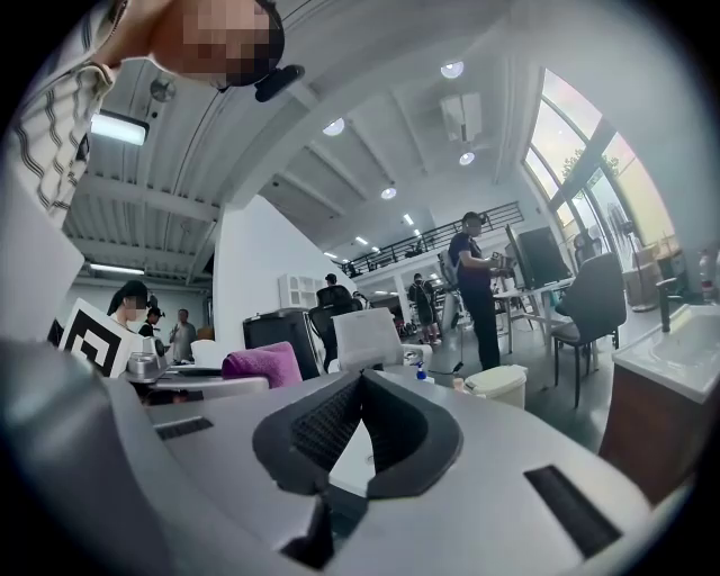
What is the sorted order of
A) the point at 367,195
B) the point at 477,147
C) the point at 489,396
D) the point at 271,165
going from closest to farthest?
1. the point at 489,396
2. the point at 271,165
3. the point at 477,147
4. the point at 367,195

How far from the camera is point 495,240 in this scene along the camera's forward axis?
4.64m

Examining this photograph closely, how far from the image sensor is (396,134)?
4053mm

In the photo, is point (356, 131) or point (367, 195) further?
point (367, 195)

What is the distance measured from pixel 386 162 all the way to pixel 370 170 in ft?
2.14

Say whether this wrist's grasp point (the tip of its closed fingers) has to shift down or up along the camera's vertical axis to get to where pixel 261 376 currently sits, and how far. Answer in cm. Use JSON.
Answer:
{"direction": "down", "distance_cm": 2.9}

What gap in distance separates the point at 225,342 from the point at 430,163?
23.301 ft

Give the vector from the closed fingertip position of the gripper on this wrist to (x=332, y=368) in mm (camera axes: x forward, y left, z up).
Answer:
(766, 146, -383)

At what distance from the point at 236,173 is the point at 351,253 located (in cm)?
632.2

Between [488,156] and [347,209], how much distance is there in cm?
587.9

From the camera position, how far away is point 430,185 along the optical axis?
5.54 m

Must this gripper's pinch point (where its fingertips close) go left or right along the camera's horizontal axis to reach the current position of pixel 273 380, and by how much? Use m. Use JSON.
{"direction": "left", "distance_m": 0.076}

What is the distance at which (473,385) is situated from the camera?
653mm

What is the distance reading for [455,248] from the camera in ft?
4.61

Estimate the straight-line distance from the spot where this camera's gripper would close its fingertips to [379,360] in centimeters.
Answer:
116.4

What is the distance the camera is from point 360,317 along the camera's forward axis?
50.94 inches

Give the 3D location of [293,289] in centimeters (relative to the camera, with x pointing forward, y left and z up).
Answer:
(295.2, 121.5, -2.1)

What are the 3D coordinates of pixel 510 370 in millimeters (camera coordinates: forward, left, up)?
(639, -747, -411)

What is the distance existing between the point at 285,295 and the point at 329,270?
66.85 inches

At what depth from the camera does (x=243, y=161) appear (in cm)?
133.4

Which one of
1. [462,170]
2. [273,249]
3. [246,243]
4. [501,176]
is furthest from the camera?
[462,170]

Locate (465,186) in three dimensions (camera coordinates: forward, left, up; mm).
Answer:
(4986, -3730, 3653)

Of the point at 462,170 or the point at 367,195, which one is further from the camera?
the point at 367,195

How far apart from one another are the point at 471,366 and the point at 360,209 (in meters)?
6.84

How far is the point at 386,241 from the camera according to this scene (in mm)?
6951

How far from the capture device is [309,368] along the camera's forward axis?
1516 mm

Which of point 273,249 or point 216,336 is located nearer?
point 216,336
